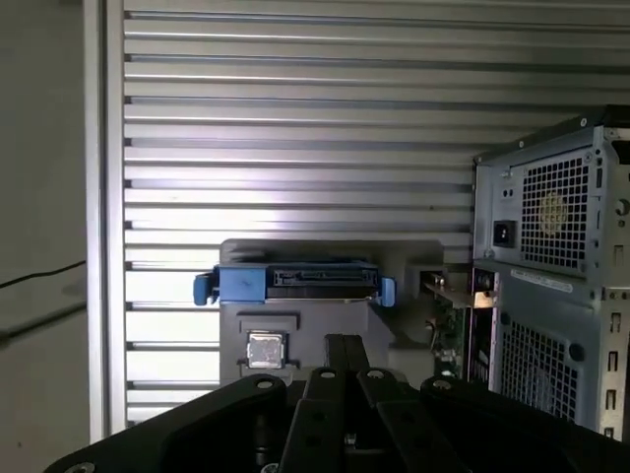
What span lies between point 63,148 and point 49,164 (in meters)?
0.062

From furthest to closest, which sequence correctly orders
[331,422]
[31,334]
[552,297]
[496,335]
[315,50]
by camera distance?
[31,334] → [315,50] → [496,335] → [552,297] → [331,422]

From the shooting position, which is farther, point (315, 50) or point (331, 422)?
point (315, 50)

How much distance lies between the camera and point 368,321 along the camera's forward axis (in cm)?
37.3

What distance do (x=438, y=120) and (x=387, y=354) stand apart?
0.241m

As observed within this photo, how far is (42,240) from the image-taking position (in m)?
1.143

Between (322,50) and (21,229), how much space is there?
3.856 ft

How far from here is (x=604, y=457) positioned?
76 mm

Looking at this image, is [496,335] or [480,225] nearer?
[496,335]

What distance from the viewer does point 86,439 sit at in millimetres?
1183

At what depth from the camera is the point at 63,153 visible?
113.7 centimetres

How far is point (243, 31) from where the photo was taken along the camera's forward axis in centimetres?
36.7

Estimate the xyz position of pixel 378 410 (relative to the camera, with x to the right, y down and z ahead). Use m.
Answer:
(0.015, 0.042, 0.095)

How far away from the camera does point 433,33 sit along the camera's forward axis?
0.373 metres

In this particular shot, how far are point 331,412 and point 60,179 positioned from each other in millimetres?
1313

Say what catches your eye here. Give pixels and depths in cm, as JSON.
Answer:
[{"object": "computer case", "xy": [550, 297], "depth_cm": 25.9}, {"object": "slatted metal table", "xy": [295, 119], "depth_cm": 37.3}]

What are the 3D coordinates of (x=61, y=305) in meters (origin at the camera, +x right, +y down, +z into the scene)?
(-0.763, 0.195, 1.155)

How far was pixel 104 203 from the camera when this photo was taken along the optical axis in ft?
1.232
